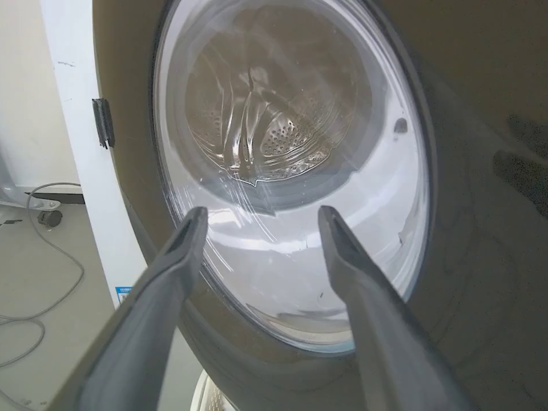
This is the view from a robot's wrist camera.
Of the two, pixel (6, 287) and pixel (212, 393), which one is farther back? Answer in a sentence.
I think pixel (6, 287).

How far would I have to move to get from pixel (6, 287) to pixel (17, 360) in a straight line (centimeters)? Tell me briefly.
Roughly 24.7 cm in a straight line.

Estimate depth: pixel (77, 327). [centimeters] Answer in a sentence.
Its depth is about 61.1 cm.

